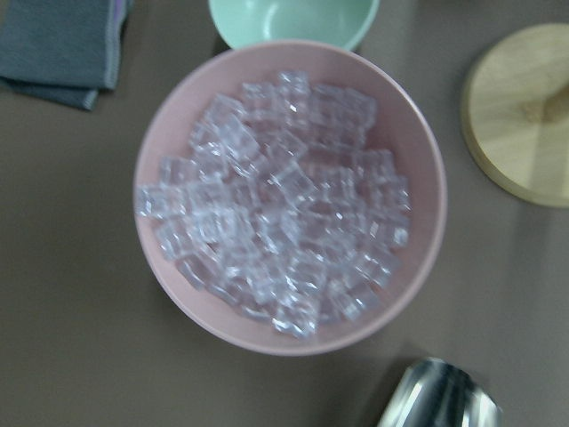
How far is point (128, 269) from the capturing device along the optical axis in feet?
1.22

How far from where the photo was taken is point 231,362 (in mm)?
351

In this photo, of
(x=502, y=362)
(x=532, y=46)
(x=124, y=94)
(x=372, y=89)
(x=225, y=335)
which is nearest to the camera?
(x=225, y=335)

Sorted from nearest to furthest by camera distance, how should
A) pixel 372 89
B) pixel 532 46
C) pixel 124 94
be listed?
pixel 372 89, pixel 532 46, pixel 124 94

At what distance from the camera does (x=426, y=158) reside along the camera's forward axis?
283 mm

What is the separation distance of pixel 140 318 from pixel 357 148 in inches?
9.40

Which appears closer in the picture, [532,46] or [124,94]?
[532,46]

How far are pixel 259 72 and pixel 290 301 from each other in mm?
169

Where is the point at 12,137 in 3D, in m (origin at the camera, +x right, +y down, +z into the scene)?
(-0.268, -0.073, 0.403)

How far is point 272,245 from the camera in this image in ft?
1.05

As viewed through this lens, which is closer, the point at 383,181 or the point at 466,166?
the point at 383,181

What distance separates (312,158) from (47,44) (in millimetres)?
290

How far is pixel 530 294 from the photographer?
33.0 cm

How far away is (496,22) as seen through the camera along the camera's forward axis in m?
0.37

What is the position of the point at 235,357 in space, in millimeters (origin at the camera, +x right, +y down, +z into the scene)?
(-43, 124, 352)

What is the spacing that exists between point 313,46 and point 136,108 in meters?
0.19

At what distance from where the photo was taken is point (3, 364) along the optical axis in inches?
14.64

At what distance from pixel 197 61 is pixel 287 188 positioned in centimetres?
16.3

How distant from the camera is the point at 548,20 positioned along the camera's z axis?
36.3cm

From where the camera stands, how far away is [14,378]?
0.37 metres

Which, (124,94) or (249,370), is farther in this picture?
(124,94)

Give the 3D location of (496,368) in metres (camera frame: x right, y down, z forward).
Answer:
(0.167, 0.124, 0.324)

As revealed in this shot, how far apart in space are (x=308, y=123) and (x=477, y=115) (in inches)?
5.91
